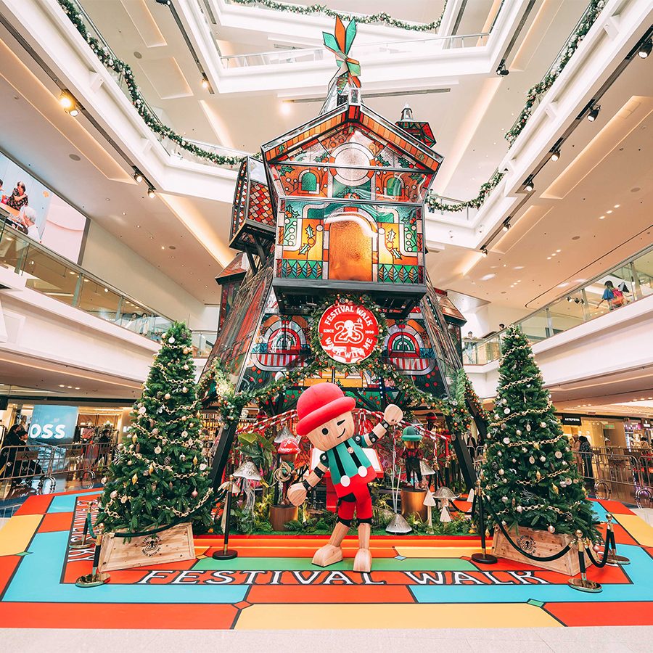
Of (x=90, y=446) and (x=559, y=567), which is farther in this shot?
(x=90, y=446)

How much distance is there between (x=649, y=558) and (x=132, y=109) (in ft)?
44.6

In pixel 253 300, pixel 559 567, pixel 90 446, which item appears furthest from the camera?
pixel 90 446

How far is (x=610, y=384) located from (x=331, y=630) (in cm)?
935

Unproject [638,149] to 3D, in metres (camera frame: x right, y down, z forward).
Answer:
(7.51, -4.26, 9.47)

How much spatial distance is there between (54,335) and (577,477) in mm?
9450

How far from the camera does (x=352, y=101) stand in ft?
22.2

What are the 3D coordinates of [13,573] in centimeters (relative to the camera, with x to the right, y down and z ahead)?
(-309, 244, 388)

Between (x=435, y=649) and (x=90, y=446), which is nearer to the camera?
(x=435, y=649)

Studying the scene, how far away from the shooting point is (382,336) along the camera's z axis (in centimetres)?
621

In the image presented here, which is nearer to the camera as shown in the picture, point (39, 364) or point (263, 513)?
point (263, 513)

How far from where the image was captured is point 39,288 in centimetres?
760

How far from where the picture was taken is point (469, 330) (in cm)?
2131

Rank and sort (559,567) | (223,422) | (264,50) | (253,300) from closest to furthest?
(559,567), (223,422), (253,300), (264,50)

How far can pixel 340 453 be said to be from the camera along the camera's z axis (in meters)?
4.29

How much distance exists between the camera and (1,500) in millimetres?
8555

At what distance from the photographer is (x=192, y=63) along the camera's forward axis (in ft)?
46.2

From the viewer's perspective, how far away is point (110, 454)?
42.5ft

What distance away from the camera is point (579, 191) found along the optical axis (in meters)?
11.0

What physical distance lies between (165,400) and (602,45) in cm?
1005

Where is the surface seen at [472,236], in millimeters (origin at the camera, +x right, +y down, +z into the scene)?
(5419, -3321, 14602)

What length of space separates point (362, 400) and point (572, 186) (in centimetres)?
880

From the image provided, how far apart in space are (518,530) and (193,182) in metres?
12.8
